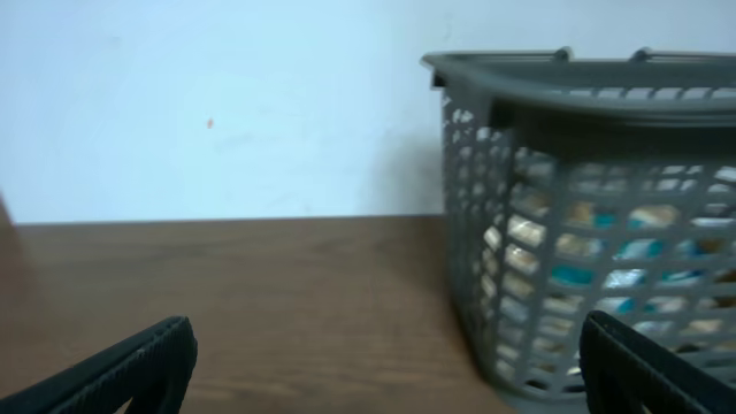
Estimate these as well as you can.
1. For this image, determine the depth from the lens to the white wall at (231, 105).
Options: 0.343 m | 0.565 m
0.565 m
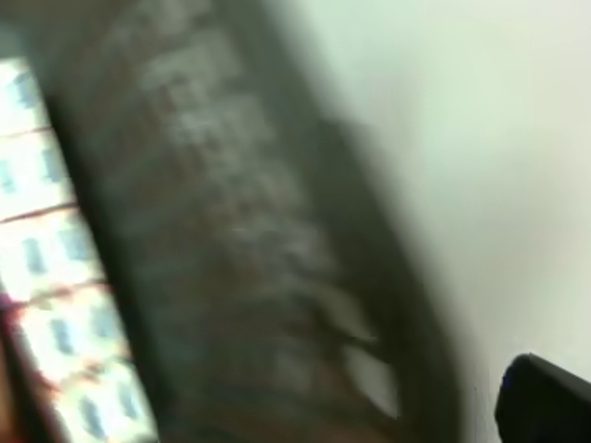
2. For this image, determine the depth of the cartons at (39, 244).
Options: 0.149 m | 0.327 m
0.327 m
